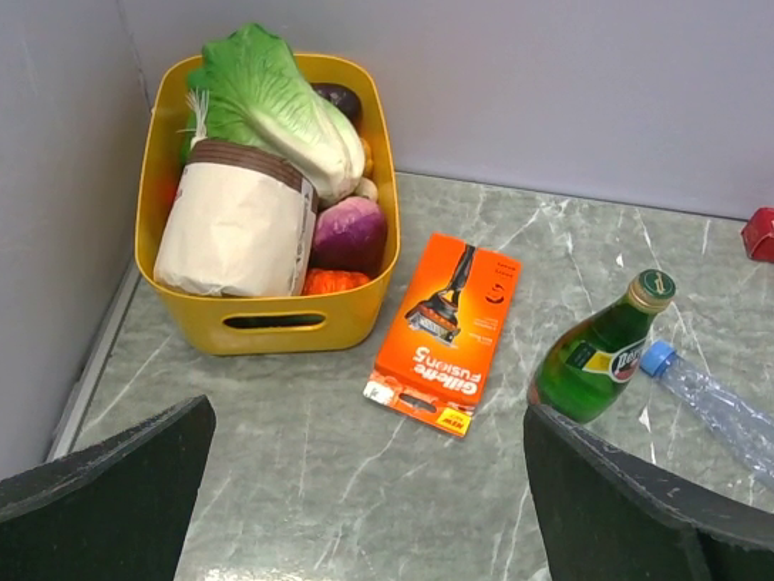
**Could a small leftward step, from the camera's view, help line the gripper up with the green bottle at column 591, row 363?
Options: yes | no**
no

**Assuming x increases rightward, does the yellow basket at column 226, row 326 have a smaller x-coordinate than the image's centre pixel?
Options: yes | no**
yes

